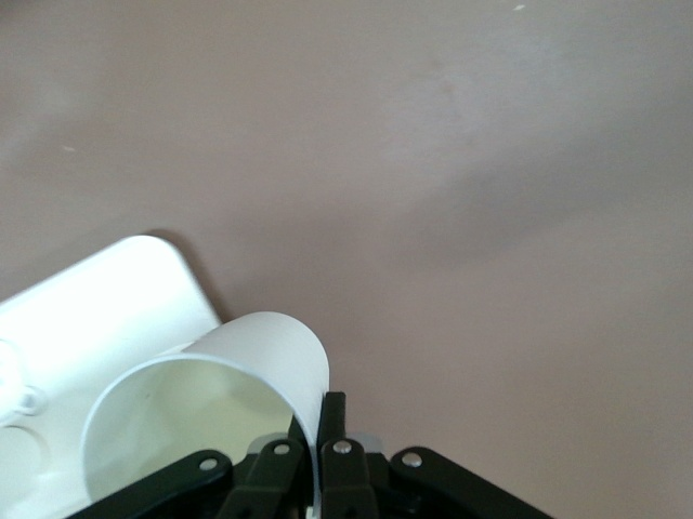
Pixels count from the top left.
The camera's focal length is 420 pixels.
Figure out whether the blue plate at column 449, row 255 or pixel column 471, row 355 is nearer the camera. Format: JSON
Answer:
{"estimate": null}
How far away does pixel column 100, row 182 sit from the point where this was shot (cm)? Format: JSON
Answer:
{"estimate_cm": 35.7}
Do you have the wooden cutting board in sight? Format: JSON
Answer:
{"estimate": false}
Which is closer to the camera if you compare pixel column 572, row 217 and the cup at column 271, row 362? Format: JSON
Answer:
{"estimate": "cup at column 271, row 362"}
